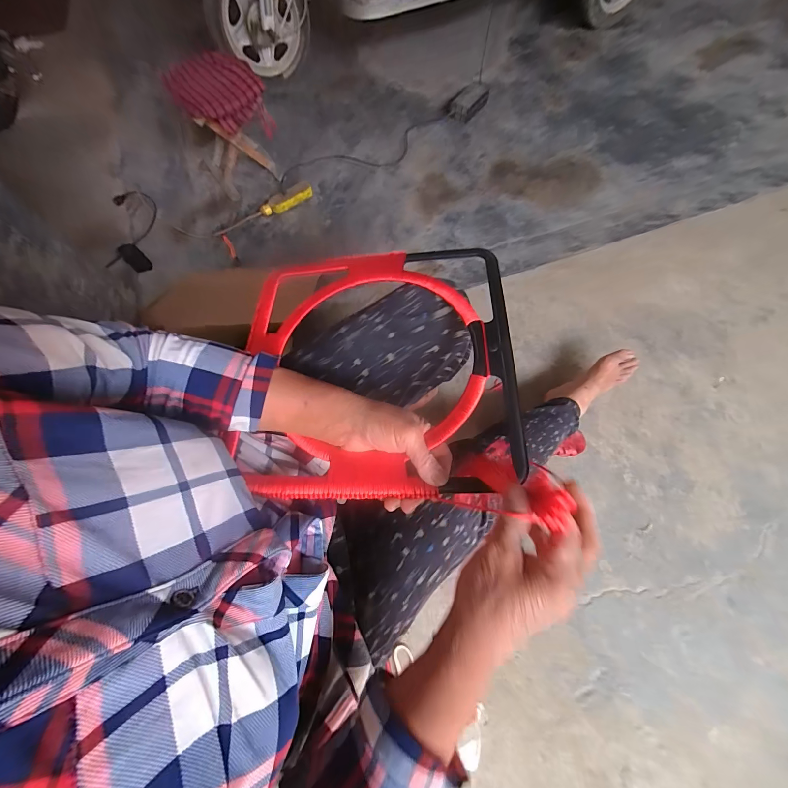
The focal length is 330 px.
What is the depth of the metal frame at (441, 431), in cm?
40.2
